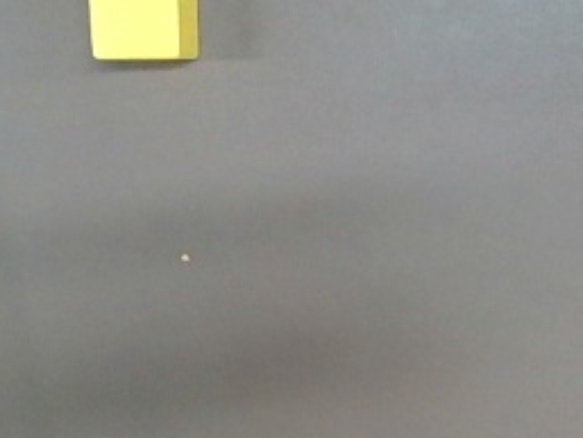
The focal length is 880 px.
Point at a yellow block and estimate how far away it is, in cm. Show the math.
Pixel: (141, 7)
Edges: (91, 13), (196, 13)
Span in pixels = 196 - 91 = 105 px
Physical span: about 5.7 cm
Distance = focal length * physical span / span in pixels = 880 * 5.7 / 105 = 47.8 cm
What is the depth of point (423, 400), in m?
0.584
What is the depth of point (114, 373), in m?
0.582
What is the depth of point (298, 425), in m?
0.588
